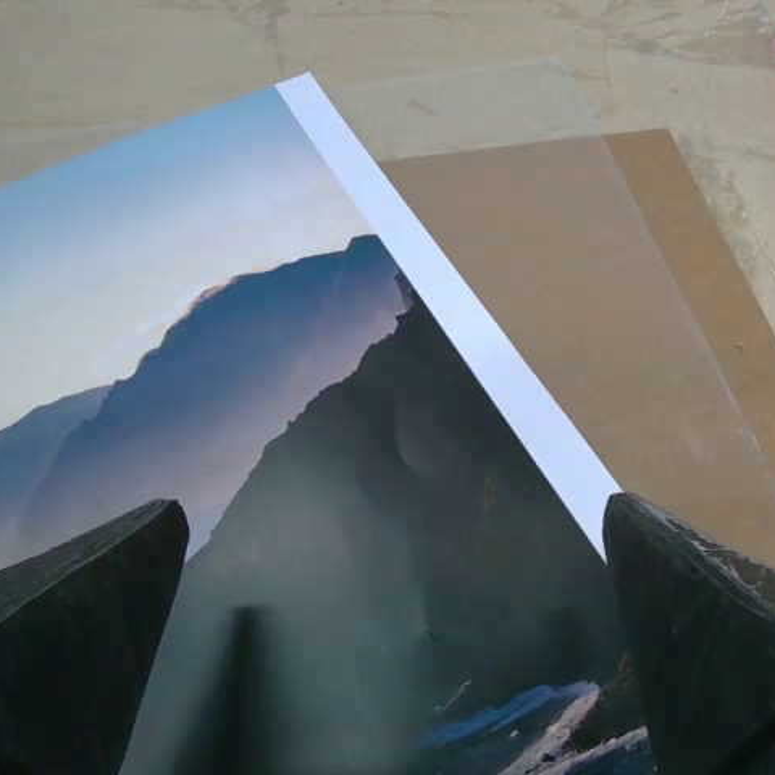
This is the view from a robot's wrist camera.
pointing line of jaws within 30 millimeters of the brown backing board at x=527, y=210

Nope.

